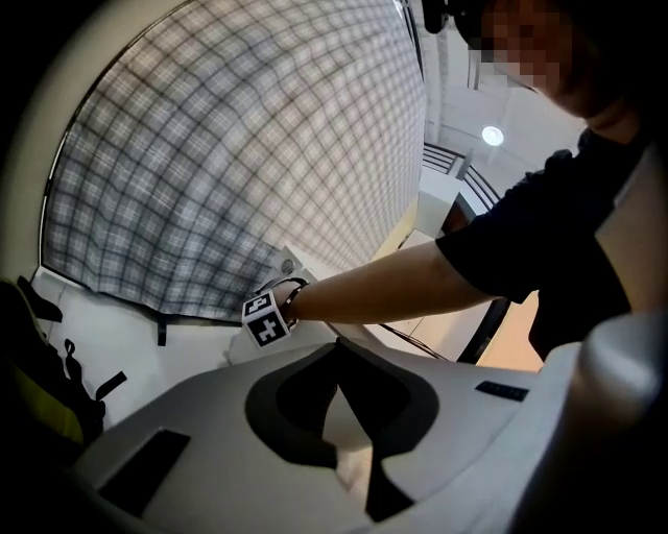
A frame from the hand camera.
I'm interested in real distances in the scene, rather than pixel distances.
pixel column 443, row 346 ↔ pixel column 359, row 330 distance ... 232 centimetres
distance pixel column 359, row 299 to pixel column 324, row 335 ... 19 centimetres
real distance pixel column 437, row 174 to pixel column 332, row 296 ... 352 centimetres
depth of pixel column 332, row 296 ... 24 centimetres
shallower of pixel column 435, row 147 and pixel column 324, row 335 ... pixel column 324, row 335
